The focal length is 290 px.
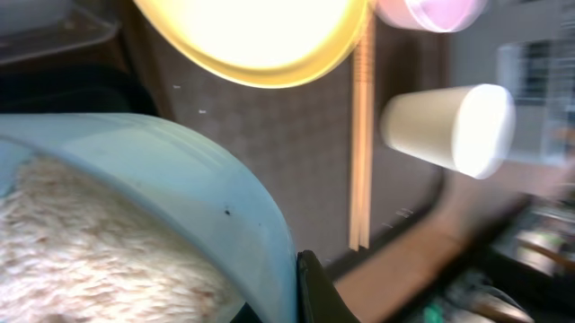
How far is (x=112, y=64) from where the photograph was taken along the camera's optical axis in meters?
0.165

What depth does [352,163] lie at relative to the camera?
28.5 cm

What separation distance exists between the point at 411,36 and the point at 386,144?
112mm

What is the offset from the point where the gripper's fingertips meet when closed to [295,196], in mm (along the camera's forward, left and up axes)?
(160, -5, 4)

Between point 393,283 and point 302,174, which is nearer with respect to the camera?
point 302,174

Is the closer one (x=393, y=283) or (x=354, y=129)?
(x=354, y=129)

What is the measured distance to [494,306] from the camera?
412 millimetres

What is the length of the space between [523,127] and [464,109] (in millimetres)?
142

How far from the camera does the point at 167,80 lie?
182 millimetres

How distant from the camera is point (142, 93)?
0.577 feet

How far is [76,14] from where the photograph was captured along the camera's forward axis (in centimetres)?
15.1

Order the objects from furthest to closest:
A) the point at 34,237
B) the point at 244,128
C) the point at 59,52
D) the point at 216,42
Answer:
the point at 244,128
the point at 216,42
the point at 59,52
the point at 34,237

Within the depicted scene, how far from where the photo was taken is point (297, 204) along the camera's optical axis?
0.258 m

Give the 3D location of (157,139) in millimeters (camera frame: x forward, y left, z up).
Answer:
(72, 33, 6)

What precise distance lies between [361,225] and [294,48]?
0.628 ft

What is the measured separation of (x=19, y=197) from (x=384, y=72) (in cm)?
28.0

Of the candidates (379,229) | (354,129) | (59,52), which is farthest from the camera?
(379,229)

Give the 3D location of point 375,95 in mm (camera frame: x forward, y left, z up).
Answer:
(282, -83, 64)

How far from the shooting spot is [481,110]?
0.231m

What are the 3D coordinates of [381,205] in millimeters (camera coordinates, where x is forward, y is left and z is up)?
(321, -101, -48)

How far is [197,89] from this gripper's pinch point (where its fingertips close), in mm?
142

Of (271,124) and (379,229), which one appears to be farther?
(379,229)

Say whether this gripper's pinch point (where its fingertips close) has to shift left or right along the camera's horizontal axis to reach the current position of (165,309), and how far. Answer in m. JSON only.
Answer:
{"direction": "left", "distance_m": 0.041}

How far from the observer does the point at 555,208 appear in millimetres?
573

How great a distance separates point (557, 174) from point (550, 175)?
43mm

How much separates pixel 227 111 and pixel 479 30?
273 millimetres

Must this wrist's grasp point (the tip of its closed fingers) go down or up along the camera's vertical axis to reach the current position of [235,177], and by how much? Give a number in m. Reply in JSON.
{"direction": "up", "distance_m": 0.029}
